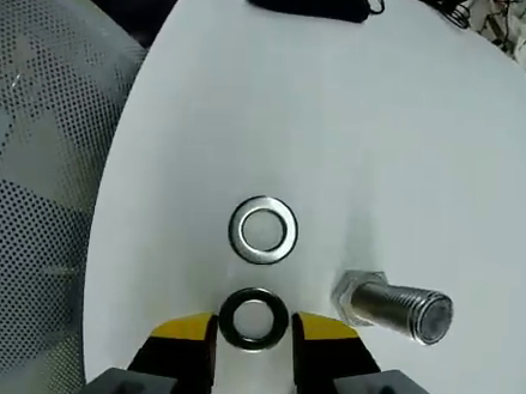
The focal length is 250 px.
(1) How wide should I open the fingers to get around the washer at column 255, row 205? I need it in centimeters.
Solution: 4
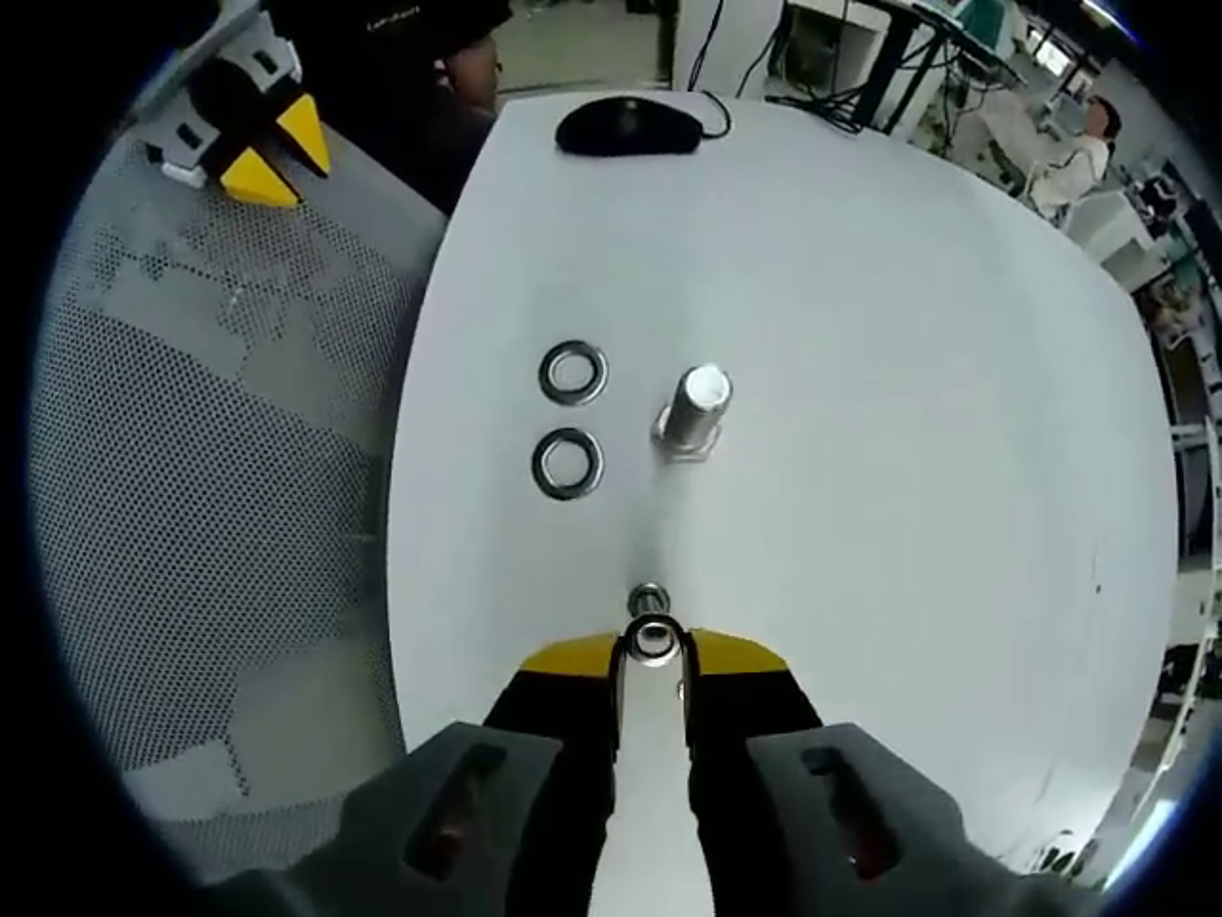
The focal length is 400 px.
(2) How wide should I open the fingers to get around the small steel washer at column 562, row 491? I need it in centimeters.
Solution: 4
